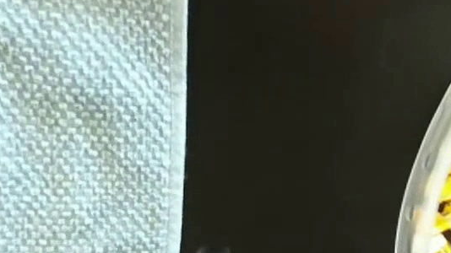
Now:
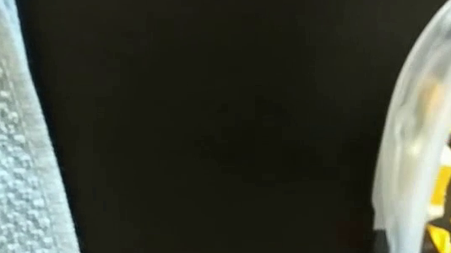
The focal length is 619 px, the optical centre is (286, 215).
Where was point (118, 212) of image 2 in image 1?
[220, 136]
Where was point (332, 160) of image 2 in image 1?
[375, 127]
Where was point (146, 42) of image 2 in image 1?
[271, 18]
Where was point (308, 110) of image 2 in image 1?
[369, 88]
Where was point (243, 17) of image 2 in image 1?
[342, 15]
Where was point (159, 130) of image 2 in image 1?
[264, 82]
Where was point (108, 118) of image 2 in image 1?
[231, 66]
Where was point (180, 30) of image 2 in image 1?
[297, 15]
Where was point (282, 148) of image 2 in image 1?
[344, 112]
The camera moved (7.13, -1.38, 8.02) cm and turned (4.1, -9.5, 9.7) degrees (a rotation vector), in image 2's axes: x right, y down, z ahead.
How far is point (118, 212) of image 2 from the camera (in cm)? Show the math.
Same point in image 1: (220, 136)
Lens distortion: small
Corrected for the turn = (220, 136) rotated by (-4.1, 9.5, -9.7) degrees = (314, 184)
Shift in x = 314 − 118 = 196 px
Pixels from centre = 314 − 286 = 28 px
Depth = (focal length × move right − pixels from centre × move ahead) ÷ shift = (619 × 7.13 − 28 × 8.02) ÷ 196 = (4413.47 − 224.56) ÷ 196 = 4188.91 ÷ 196 = 21.4 cm
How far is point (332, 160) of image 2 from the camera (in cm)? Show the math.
Same point in image 1: (375, 127)
Lens distortion: small
Corrected for the turn = (375, 127) rotated by (-4.1, 9.5, -9.7) degrees = (469, 146)
Shift in x = 469 − 332 = 137 px
Pixels from centre = 469 − 286 = 183 px
Depth = (focal length × move right − pixels from centre × move ahead) ÷ shift = (619 × 7.13 − 183 × 8.02) ÷ 137 = (4413.47 − 1467.66) ÷ 137 = 2945.81 ÷ 137 = 21.5 cm
